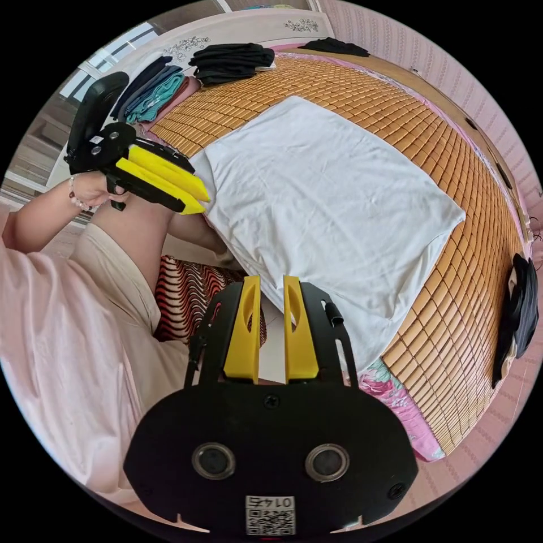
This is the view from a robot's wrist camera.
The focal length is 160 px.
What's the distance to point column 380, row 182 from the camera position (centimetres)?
The camera is 19.4 centimetres from point column 380, row 182.

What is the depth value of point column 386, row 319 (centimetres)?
Looks like 17.6 centimetres.

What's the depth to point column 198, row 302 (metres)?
It's about 0.307 metres away.

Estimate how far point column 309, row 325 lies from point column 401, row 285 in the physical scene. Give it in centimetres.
I get 18.4 centimetres.

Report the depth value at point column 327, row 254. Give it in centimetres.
19.9 centimetres from the camera.

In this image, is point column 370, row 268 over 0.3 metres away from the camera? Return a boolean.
False

